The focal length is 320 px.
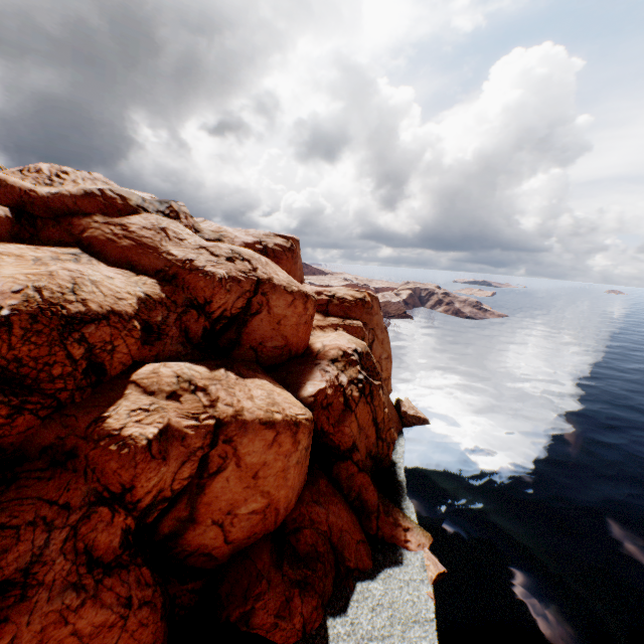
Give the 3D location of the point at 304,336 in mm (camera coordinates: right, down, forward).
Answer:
(-2075, 1719, 37938)

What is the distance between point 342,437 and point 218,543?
526 inches

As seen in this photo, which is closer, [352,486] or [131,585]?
[131,585]

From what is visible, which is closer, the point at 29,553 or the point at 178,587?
the point at 29,553

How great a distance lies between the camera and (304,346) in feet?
128

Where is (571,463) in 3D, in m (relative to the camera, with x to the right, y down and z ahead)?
(34.37, 19.51, 44.44)

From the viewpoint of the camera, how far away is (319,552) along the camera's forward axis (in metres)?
24.3

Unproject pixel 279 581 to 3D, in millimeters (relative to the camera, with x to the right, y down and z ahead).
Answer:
(-2959, 17929, 22281)

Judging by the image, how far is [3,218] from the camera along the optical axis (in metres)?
24.9

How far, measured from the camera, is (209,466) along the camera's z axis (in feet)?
72.5

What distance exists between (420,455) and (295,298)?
91.4ft

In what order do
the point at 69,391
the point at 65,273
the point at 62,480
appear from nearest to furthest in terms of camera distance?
the point at 62,480 < the point at 69,391 < the point at 65,273

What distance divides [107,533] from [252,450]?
9.14 m

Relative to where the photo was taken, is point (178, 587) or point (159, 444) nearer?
point (159, 444)

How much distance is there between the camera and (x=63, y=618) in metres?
15.4

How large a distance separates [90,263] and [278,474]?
2260 cm

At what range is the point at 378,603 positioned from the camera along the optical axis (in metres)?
24.2

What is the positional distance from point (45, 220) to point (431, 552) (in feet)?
149

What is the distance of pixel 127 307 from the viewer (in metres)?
22.9

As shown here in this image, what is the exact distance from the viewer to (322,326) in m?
50.4

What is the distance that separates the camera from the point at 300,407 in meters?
27.6

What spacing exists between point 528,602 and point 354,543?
581 inches

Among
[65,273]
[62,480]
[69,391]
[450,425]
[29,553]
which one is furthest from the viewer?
[450,425]
